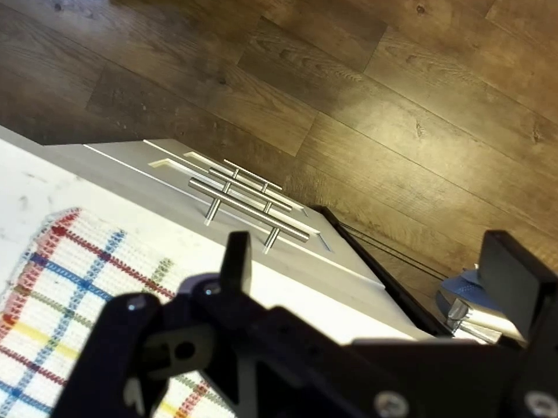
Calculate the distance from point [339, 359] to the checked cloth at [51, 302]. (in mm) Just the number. 346
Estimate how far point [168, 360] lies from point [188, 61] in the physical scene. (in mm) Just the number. 1197
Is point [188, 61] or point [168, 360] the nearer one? point [168, 360]
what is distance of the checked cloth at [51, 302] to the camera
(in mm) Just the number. 359
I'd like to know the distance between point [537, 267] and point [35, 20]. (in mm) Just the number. 1363
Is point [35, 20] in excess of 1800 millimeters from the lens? No
